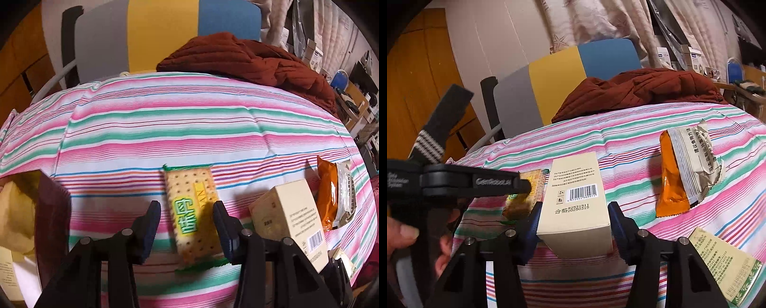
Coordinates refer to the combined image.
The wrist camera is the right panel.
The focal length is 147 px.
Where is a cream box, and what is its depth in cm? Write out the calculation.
Pixel: (576, 196)
Endpoints: (540, 213), (606, 201)
Apparent size = √((606 - 540)² + (213 - 201)²) = 67 px
Physical size ≈ 4.8 cm
Distance = focal length × physical size / apparent size = 147 × 4.8 / 67 = 10.5 cm
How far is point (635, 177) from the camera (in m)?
0.17
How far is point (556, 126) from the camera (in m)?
0.41
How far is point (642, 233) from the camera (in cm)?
7.2
